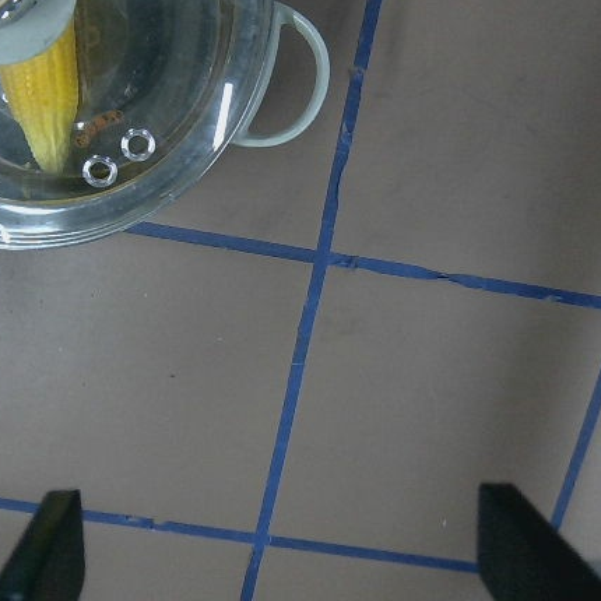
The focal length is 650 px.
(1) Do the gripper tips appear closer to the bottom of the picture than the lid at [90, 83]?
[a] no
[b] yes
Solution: [b] yes
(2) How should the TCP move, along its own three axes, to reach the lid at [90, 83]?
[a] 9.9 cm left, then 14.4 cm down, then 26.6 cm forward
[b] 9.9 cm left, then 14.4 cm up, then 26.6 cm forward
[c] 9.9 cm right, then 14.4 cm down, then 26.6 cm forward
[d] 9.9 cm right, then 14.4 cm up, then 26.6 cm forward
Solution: [b] 9.9 cm left, then 14.4 cm up, then 26.6 cm forward
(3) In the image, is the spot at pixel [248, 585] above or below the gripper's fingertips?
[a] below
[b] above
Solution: [a] below
